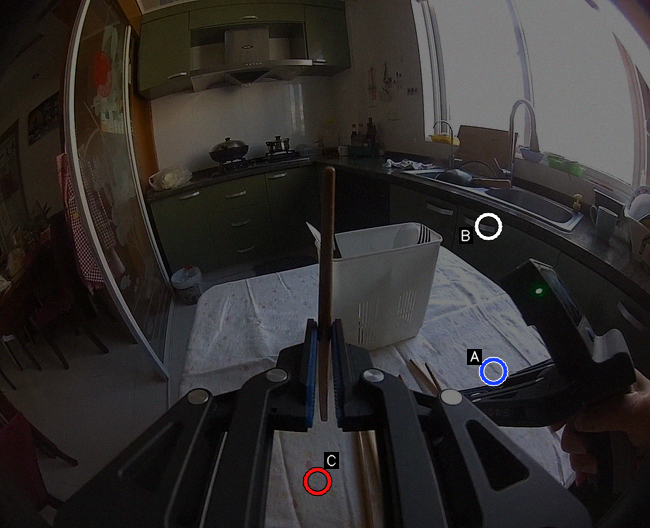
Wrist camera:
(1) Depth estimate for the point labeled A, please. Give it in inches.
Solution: about 10.7 in
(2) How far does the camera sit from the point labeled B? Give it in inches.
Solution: about 26.5 in
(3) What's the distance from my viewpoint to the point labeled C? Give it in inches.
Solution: about 7.2 in
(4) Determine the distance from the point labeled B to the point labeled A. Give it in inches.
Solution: about 22.4 in
